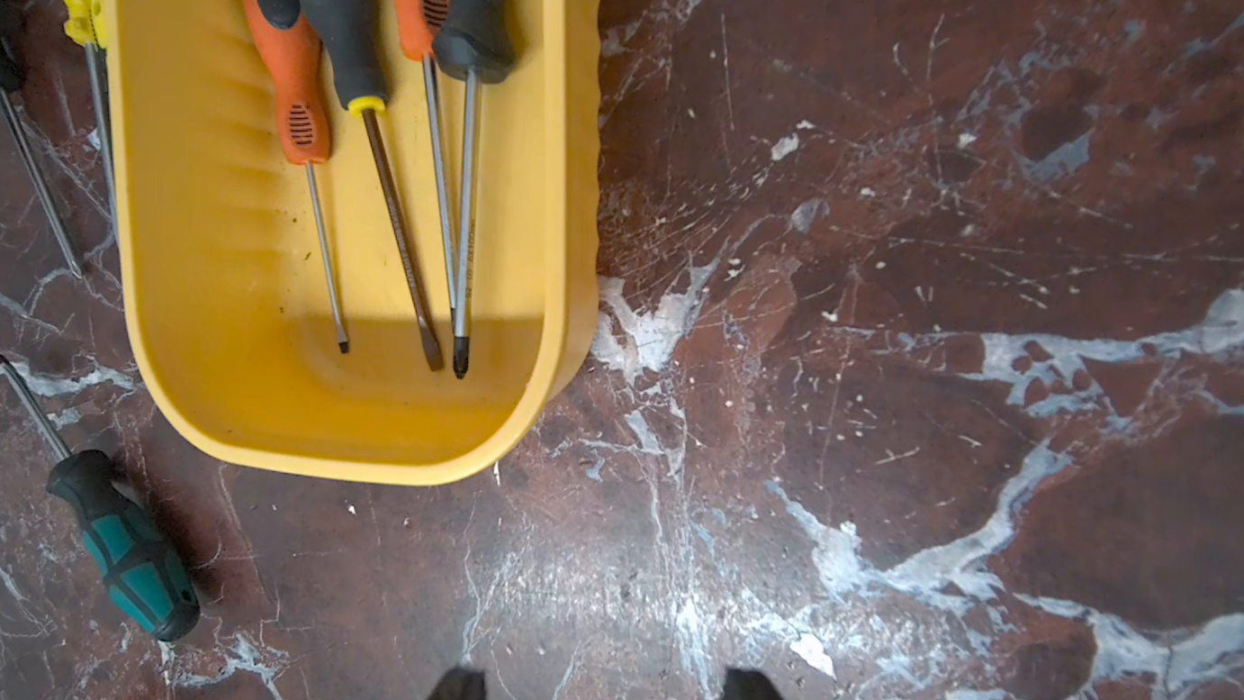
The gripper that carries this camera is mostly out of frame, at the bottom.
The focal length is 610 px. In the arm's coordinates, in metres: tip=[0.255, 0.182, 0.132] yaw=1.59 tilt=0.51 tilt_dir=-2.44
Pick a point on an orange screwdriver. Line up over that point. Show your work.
Orange screwdriver: at (287, 40)
Spot straight below the gripper: (723, 474)
Offset right in the picture ≈ -0.164 m
Offset up in the picture ≈ 0.148 m
Picture right, in the arm's axes = (cos(yaw), sin(yaw)) = (cos(1.59), sin(1.59)) = (-0.019, 1.000)
Picture up, in the arm's axes = (-sin(yaw), cos(yaw)) = (-1.000, -0.019)
Move = offset right * picture right + offset up * picture up = -0.164 * (-0.019, 1.000) + 0.148 * (-1.000, -0.019) = (-0.145, -0.167) m
Goal = tip + move = (0.255, 0.182) + (-0.145, -0.167) = (0.110, 0.015) m
Length of the move = sqrt((-0.145)^2 + (-0.167)^2) = 0.221 m
Lined up to begin with (within 0.02 m)? 0.221 >= 0.02, so no
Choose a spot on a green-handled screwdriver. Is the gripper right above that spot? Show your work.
Green-handled screwdriver: at (148, 585)
Spot straight below the gripper: (723, 474)
Offset right in the picture ≈ -0.256 m
Offset up in the picture ≈ -0.067 m
Picture right, in the arm's axes = (cos(yaw), sin(yaw)) = (cos(1.59), sin(1.59)) = (-0.019, 1.000)
Picture up, in the arm's axes = (-sin(yaw), cos(yaw)) = (-1.000, -0.019)
Move = offset right * picture right + offset up * picture up = -0.256 * (-0.019, 1.000) + (-0.067) * (-1.000, -0.019) = (0.072, -0.255) m
Goal = tip + move = (0.255, 0.182) + (0.072, -0.255) = (0.327, -0.073) m
Length of the move = sqrt(0.072^2 + (-0.255)^2) = 0.265 m
Lined up (within 0.02 m)? 0.265 >= 0.02, so no
